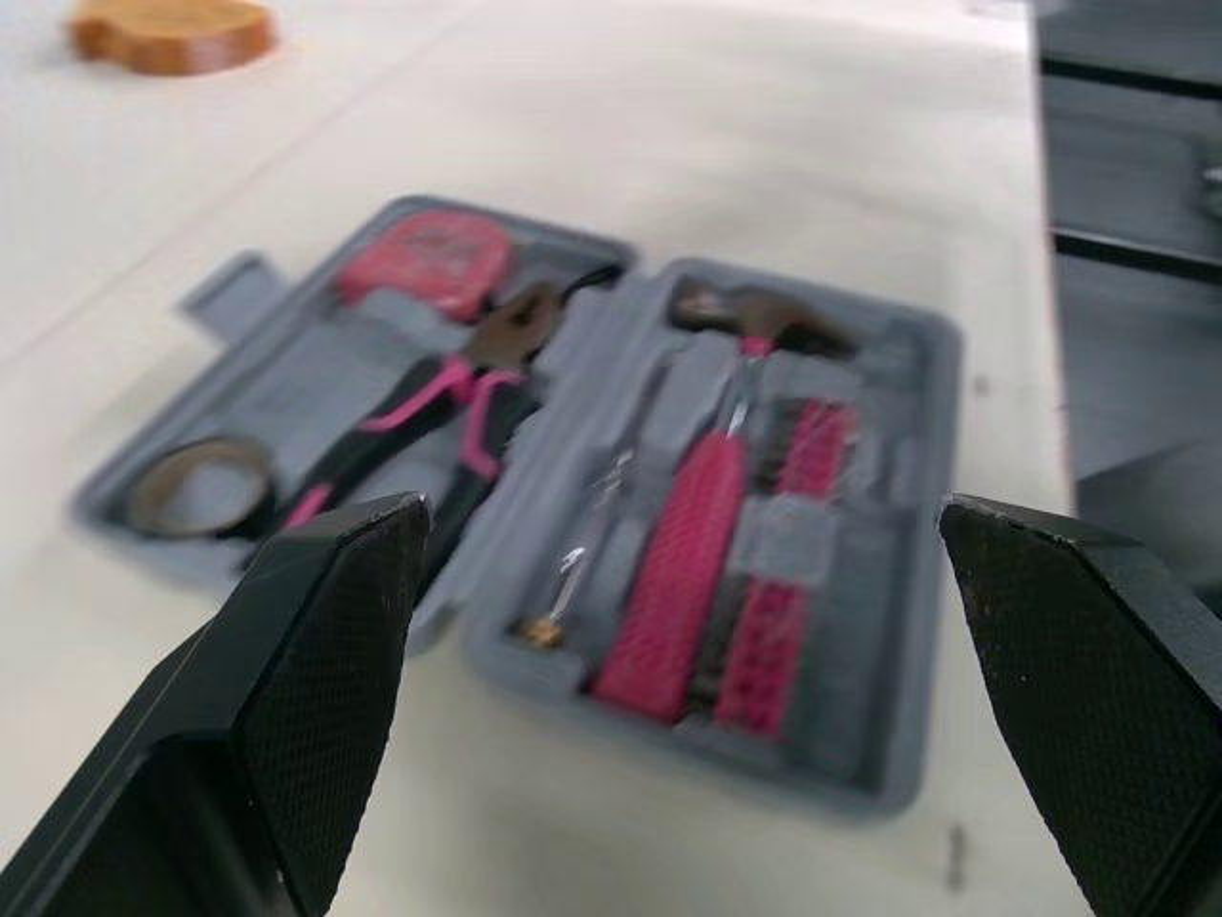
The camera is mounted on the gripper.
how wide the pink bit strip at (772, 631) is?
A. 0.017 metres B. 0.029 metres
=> A
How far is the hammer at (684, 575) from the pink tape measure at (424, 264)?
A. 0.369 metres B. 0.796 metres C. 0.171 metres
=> C
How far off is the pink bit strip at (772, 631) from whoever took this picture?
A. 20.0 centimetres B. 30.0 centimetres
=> A
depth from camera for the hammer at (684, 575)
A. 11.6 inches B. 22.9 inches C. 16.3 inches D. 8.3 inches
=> D
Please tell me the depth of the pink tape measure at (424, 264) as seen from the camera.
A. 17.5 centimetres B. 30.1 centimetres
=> B
